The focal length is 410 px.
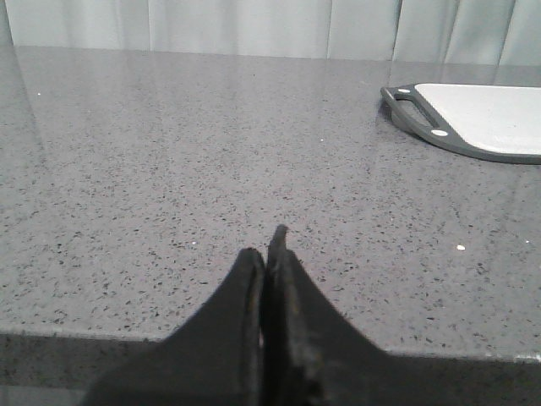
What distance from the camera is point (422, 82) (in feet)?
2.010

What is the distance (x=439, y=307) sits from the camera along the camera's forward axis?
207 millimetres

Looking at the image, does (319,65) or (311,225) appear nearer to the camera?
(311,225)

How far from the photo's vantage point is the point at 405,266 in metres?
0.235

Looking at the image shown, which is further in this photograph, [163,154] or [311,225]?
[163,154]

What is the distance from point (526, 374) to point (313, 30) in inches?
25.75

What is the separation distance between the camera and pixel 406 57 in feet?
2.446

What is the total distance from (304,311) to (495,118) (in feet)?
1.461

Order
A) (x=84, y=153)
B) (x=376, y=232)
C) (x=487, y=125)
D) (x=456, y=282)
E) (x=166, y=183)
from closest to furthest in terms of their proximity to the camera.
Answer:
1. (x=456, y=282)
2. (x=376, y=232)
3. (x=166, y=183)
4. (x=84, y=153)
5. (x=487, y=125)

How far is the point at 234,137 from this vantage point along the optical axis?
0.400 metres

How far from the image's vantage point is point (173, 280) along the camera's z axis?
21.9 centimetres

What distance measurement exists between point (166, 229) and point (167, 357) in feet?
0.660

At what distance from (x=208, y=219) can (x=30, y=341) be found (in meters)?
0.118

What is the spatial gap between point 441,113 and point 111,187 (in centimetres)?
35.2

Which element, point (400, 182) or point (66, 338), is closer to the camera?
point (66, 338)

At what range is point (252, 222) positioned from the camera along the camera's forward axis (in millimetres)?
270

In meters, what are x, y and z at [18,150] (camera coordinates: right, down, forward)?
(-0.216, -0.028, 0.357)

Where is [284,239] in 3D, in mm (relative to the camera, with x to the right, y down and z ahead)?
(4, 17, 128)

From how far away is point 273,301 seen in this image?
0.342ft

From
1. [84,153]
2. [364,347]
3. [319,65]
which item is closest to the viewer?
[364,347]

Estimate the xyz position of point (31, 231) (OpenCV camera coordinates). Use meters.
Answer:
(-0.145, 0.029, 0.254)

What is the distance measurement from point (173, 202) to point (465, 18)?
25.76 inches

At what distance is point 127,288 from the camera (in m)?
0.212
